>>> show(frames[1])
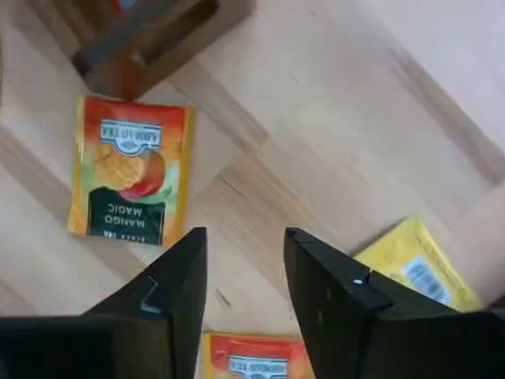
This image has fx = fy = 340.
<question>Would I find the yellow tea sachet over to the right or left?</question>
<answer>left</answer>
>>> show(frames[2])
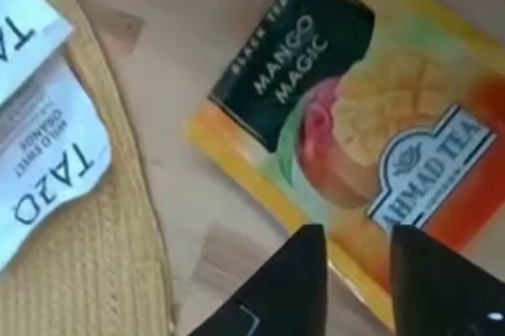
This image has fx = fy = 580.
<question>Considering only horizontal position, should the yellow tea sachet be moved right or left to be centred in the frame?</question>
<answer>left</answer>
